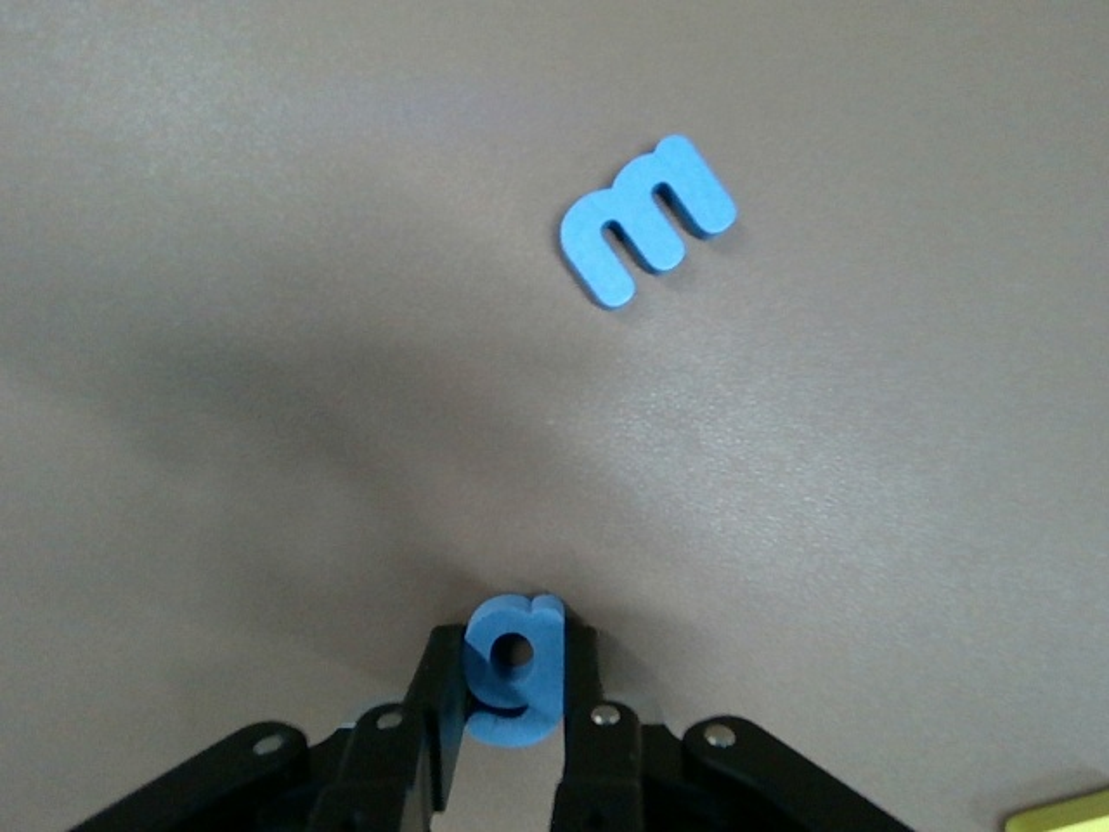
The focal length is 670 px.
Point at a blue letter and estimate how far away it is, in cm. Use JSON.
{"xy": [671, 172], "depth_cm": 14.7}
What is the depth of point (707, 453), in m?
0.16
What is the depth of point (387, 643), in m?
0.16
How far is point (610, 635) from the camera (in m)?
0.16
